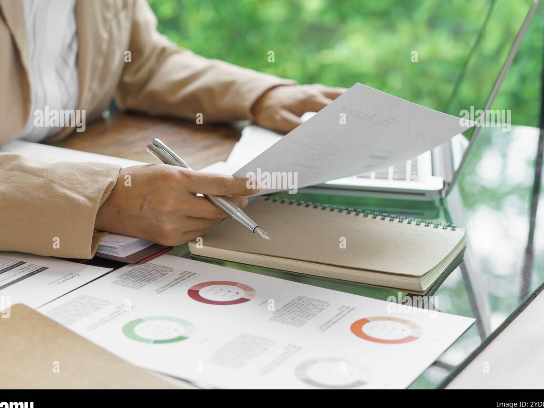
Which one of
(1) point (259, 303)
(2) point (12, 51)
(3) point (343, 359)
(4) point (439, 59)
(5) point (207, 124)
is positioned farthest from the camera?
(4) point (439, 59)

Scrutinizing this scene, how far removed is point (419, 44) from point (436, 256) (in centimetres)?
290

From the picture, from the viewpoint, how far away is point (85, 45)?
1.15 meters

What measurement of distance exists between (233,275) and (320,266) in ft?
0.30

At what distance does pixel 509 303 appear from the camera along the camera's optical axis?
0.66 metres

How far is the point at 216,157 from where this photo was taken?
109 centimetres

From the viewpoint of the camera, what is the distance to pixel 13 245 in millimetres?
728

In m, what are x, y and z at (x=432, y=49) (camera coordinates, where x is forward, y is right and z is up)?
(3.37, 0.82, 0.79)

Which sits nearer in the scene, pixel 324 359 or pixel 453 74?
pixel 324 359

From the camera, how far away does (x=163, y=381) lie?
0.49m

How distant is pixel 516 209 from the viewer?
93 centimetres

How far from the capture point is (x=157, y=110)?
1354mm

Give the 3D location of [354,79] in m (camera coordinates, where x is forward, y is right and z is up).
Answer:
(3.59, 0.45, 0.68)

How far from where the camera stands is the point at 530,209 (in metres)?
0.94

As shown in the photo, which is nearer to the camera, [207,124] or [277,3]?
[207,124]

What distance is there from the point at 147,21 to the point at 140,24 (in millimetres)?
22

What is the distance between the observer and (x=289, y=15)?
362cm

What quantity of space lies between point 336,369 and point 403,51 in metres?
3.12

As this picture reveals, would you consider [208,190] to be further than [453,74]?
No

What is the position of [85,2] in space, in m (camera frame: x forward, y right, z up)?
(1.14, -0.32, 0.35)

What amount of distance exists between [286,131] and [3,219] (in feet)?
1.96

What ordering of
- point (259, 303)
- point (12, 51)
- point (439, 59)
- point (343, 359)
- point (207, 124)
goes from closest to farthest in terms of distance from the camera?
point (343, 359)
point (259, 303)
point (12, 51)
point (207, 124)
point (439, 59)

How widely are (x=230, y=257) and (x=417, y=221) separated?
240mm
